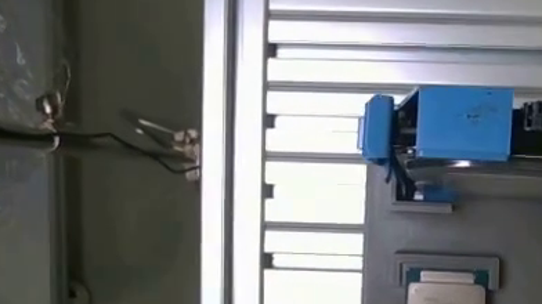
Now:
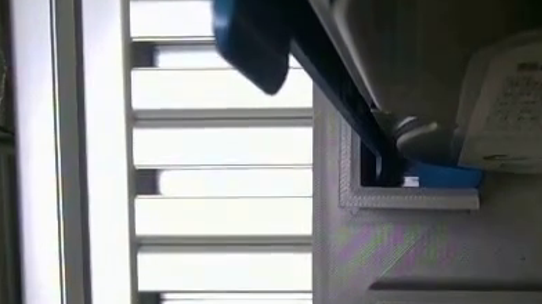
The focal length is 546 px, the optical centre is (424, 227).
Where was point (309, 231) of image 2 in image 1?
[361, 221]
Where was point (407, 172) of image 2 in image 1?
[416, 192]
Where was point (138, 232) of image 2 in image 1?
[266, 219]
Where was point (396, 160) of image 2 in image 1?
[411, 186]
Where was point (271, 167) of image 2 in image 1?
[341, 185]
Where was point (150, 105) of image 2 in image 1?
[274, 148]
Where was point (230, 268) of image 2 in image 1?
[316, 241]
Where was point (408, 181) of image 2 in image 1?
[417, 196]
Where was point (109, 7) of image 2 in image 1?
[254, 93]
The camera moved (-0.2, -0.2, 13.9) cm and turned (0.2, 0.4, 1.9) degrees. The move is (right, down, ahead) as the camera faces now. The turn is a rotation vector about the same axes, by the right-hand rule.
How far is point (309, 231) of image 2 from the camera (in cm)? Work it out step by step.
In image 1: (361, 221)
Lens distortion: small
Without the rotation = (361, 221) rotated by (-0.2, -0.4, -1.9) degrees = (357, 225)
Shift in x = 357 − 309 = 48 px
Pixels from centre = 357 − 424 = -67 px
Depth = (focal length × move right − pixels from centre × move ahead) / shift = (546 × (-0.2) − (-67) × 13.9) / 48 = (-109.2 − (-931.3)) / 48 = 822.1 / 48 = 17.1 cm
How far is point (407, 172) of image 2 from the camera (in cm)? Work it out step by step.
In image 1: (416, 192)
Lens distortion: small
Without the rotation = (416, 192) rotated by (-0.2, -0.4, -1.9) degrees = (411, 194)
Shift in y = 194 − 172 = 22 px
Pixels from centre = 194 − 227 = -33 px
Depth = (focal length × move down − pixels from centre × move ahead) / shift = (546 × (-0.2) − (-33) × 13.9) / 22 = (-109.2 − (-458.7)) / 22 = 349.5 / 22 = 15.9 cm
